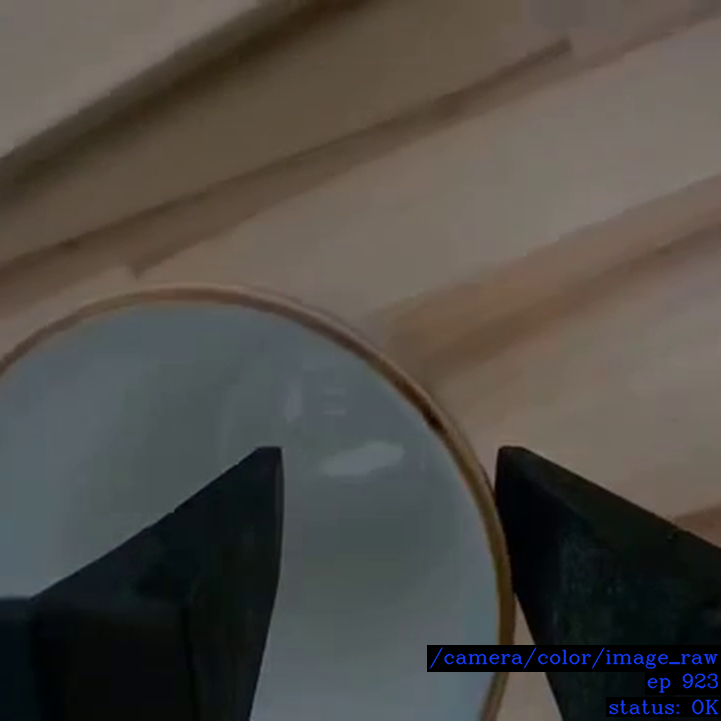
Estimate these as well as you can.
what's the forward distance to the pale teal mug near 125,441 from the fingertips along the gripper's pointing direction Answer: 0.026 m
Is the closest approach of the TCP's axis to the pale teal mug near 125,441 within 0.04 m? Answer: No
